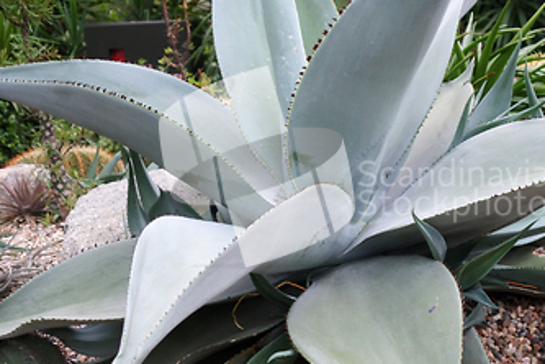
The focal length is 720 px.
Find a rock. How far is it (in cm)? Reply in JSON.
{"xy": [112, 212], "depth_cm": 200.4}
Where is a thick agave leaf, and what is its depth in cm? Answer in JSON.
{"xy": [216, 268], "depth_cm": 107.5}
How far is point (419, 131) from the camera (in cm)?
147.1
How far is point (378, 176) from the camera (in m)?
1.424
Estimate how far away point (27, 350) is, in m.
1.378
